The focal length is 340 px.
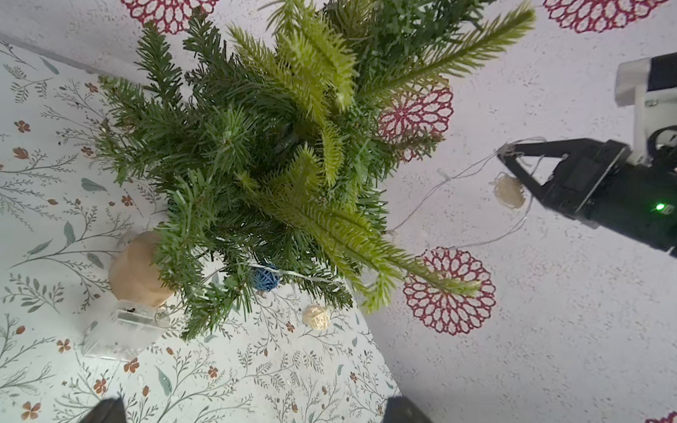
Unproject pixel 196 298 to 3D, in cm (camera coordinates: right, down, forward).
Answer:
(-9.9, 5.7, 21.8)

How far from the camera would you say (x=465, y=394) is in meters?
0.767

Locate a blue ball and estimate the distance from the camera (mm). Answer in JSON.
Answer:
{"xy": [266, 277], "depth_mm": 307}

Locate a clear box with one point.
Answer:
(123, 329)

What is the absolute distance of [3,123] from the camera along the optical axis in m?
0.313

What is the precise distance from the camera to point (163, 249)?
0.174m

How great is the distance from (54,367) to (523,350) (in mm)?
766

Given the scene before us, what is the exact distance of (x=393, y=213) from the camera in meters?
0.840

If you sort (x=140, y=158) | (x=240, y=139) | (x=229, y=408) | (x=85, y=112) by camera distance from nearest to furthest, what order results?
(x=240, y=139), (x=140, y=158), (x=229, y=408), (x=85, y=112)

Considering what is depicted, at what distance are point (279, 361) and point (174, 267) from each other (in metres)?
0.343

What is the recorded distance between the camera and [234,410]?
37.6 centimetres

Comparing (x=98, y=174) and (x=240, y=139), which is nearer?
(x=240, y=139)

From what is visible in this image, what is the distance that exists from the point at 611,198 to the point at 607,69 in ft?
1.430

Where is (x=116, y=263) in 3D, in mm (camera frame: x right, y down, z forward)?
(-243, 53, 326)

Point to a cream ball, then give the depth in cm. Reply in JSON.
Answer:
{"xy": [315, 316], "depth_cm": 56.6}

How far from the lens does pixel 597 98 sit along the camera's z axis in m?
0.688

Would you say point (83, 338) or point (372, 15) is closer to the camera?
point (372, 15)

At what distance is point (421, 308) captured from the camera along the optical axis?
809 millimetres

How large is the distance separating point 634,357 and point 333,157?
2.358 ft

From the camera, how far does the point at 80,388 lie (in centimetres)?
25.7
